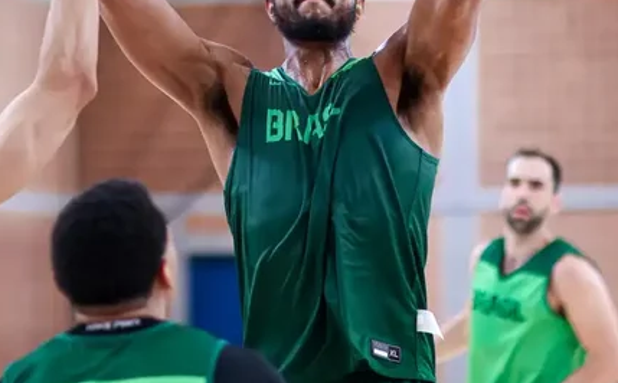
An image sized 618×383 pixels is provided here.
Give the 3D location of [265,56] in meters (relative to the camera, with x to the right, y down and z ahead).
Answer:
(-0.48, -1.48, 15.82)

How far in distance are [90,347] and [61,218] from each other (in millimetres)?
213

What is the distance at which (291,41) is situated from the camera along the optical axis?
326 cm

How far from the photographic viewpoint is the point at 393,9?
15770 millimetres

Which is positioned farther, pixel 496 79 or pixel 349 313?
pixel 496 79

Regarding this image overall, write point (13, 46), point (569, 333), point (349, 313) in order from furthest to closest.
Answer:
point (13, 46)
point (569, 333)
point (349, 313)

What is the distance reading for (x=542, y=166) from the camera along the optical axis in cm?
607

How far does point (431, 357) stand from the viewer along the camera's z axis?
10.1 feet

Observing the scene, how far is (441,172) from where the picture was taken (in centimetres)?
1562

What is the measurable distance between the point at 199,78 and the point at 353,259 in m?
0.61

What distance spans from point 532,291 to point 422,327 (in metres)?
2.75

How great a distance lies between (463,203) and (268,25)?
2944mm

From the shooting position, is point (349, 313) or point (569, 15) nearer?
point (349, 313)

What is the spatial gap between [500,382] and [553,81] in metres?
10.4

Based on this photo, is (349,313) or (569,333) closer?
(349,313)

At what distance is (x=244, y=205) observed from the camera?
10.1ft

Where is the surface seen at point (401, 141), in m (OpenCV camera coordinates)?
(0.20, -0.11, 3.09)

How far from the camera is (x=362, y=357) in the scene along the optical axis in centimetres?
292

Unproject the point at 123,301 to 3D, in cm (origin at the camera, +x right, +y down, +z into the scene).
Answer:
(-29, 17, 231)

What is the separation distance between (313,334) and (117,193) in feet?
2.56

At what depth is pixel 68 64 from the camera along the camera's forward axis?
2855mm

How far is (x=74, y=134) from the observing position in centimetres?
1645

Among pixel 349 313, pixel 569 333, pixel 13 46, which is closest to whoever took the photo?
pixel 349 313
